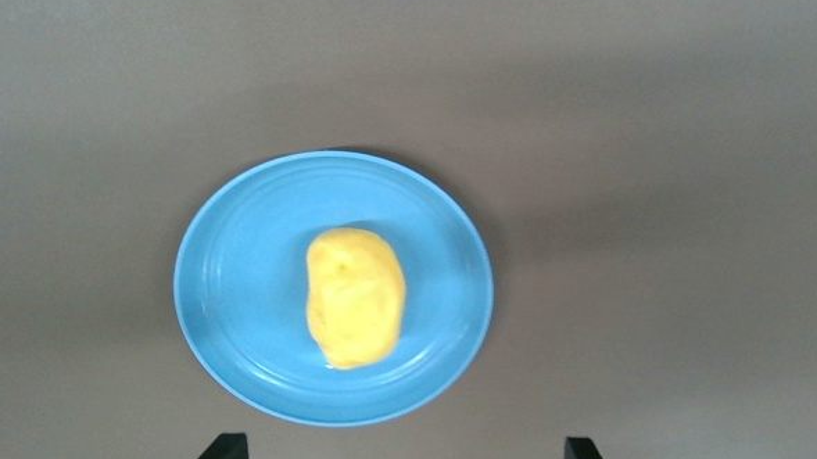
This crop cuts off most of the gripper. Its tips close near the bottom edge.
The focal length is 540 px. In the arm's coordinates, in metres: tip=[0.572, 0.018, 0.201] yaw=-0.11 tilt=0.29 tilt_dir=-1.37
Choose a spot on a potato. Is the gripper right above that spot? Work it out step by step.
Potato: at (355, 275)
Going straight down, the gripper lands at: (398, 228)
Offset right in the image ≈ -0.026 m
Offset up in the image ≈ -0.014 m
Image right, in the arm's axes = (cos(yaw), sin(yaw)) = (cos(-0.11), sin(-0.11)) = (0.994, -0.110)
Image up, in the arm's axes = (-sin(yaw), cos(yaw)) = (0.110, 0.994)
Move = offset right · image right + offset up · image up = -0.026 · (0.994, -0.110) + (-0.014) · (0.110, 0.994) = (-0.027, -0.011) m
New position = tip + move = (0.572, 0.018) + (-0.027, -0.011) = (0.545, 0.007) m
Distance to move = √((-0.027)² + (-0.011)²) = 0.029 m
Lined up (within 0.02 m)? 0.029 ≥ 0.02, so no
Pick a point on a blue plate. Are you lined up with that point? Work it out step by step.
Blue plate: at (242, 275)
Going straight down, the gripper lands at: (398, 228)
Offset right in the image ≈ -0.102 m
Offset up in the image ≈ -0.026 m
Image right, in the arm's axes = (cos(yaw), sin(yaw)) = (cos(-0.11), sin(-0.11)) = (0.994, -0.110)
Image up, in the arm's axes = (-sin(yaw), cos(yaw)) = (0.110, 0.994)
Move = offset right · image right + offset up · image up = -0.102 · (0.994, -0.110) + (-0.026) · (0.110, 0.994) = (-0.104, -0.015) m
New position = tip + move = (0.572, 0.018) + (-0.104, -0.015) = (0.468, 0.003) m
Distance to move = √((-0.104)² + (-0.015)²) = 0.105 m
Lined up (within 0.02 m)? 0.105 ≥ 0.02, so no
